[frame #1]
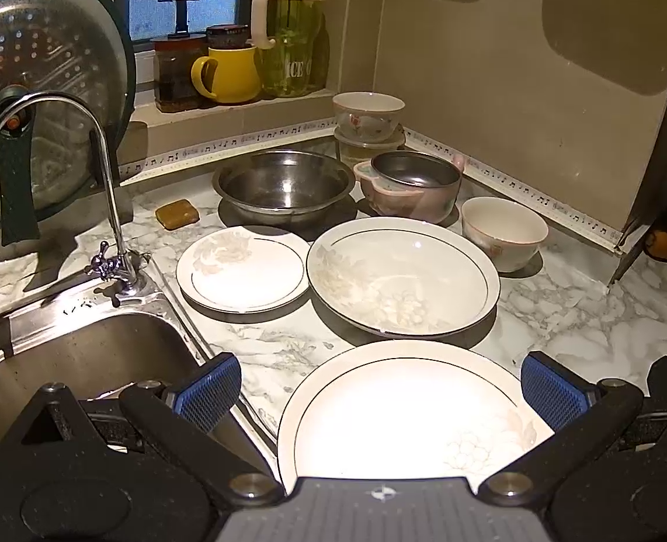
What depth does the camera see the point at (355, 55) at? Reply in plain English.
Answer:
The point at (355, 55) sits 26.7 in from the camera.
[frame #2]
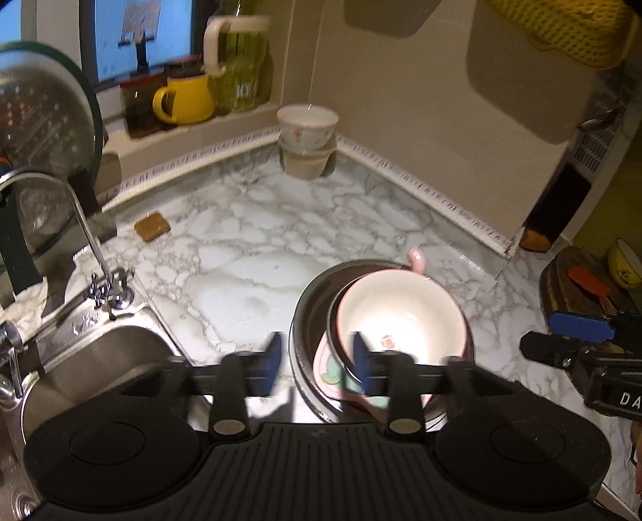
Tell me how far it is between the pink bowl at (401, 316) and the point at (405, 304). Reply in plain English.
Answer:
A string stretched from the pink bowl at (401, 316) to the point at (405, 304) would measure 0.5 in.
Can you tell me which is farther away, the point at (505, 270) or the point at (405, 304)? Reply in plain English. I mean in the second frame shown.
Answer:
For the point at (505, 270) versus the point at (405, 304), the deeper object is the point at (505, 270).
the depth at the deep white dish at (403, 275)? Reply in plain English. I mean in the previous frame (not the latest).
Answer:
The estimated depth of the deep white dish at (403, 275) from the camera is 19.3 in.
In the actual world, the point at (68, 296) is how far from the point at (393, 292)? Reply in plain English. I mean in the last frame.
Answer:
The segment joining the point at (68, 296) and the point at (393, 292) has a length of 17.4 in.
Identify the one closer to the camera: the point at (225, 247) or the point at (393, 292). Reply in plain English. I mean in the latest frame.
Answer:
Looking at the point at (225, 247) and the point at (393, 292), what sits nearer the lens is the point at (393, 292).
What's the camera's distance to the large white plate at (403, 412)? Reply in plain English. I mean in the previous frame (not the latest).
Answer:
The camera's distance to the large white plate at (403, 412) comes out to 13.2 in.
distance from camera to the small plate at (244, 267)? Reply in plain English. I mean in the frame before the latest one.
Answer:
The camera sees the small plate at (244, 267) at a depth of 19.4 in.
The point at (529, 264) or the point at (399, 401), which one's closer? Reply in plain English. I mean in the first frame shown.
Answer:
Between the point at (529, 264) and the point at (399, 401), the nearer to the camera turns out to be the point at (399, 401).
